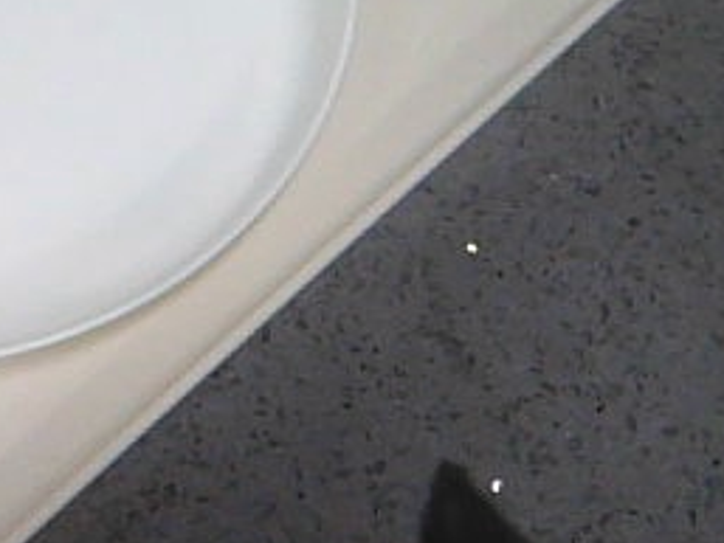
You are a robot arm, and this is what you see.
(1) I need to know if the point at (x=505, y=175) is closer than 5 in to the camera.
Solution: no
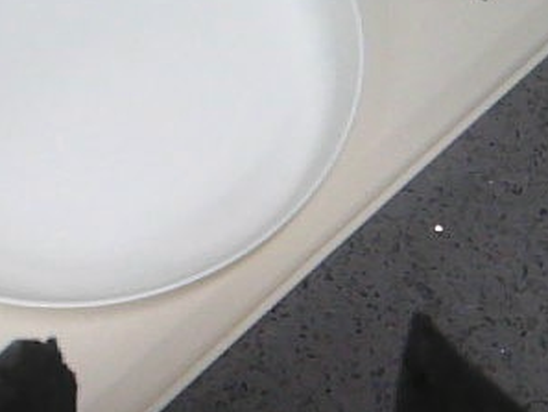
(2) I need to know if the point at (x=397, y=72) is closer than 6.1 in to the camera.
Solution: no
